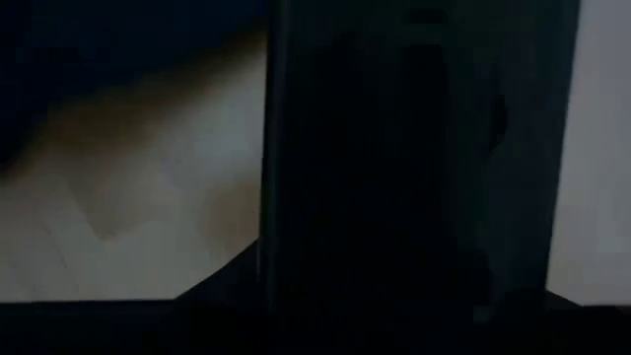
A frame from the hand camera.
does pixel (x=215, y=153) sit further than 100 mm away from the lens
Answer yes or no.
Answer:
yes
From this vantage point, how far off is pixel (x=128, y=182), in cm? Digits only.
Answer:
14.4
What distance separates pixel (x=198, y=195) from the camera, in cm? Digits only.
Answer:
14.5
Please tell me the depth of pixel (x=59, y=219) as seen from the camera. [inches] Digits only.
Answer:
5.8
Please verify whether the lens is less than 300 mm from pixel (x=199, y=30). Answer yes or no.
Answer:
yes
